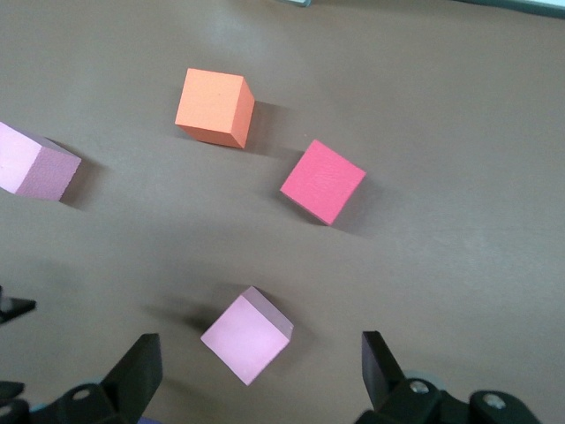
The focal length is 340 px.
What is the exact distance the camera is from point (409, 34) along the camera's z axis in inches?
15.21

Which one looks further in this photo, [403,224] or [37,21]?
[37,21]

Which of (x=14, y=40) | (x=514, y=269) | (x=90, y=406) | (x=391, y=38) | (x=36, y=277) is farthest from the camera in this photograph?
(x=14, y=40)

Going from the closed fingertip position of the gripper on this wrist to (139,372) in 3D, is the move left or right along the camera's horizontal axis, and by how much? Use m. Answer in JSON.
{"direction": "left", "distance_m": 0.043}

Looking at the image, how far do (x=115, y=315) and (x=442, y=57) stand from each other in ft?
1.572

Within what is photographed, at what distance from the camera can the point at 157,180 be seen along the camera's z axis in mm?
406

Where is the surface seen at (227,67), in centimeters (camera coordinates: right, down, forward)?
(-6.8, -17.4, 40.7)

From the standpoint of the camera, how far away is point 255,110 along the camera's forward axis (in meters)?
0.399

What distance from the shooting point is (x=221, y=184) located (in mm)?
397

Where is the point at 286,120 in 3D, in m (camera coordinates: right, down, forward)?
(0.002, -0.107, 0.395)

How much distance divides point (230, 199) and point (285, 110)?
4.73 inches

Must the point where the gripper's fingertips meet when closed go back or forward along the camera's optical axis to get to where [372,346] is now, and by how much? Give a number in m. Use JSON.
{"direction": "back", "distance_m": 0.032}

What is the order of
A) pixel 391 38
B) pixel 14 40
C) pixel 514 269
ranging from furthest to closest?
pixel 14 40 → pixel 391 38 → pixel 514 269

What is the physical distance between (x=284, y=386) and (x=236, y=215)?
0.642 feet

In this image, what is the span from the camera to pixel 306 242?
382 millimetres

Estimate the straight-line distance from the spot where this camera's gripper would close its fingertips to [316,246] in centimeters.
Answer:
22.2

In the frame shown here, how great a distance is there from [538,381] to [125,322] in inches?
17.73

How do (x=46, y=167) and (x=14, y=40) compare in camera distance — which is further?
(x=14, y=40)

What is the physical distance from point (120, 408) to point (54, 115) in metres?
0.437

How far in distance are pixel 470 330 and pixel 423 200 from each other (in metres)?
0.145

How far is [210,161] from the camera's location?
15.76 inches

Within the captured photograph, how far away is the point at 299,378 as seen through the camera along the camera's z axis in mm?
371

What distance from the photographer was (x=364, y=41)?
0.391m

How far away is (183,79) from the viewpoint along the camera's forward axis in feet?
1.351

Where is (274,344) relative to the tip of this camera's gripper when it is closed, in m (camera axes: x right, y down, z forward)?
(0.001, 0.063, 0.155)

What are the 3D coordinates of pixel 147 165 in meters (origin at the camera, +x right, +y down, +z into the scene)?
(-0.164, -0.057, 0.409)
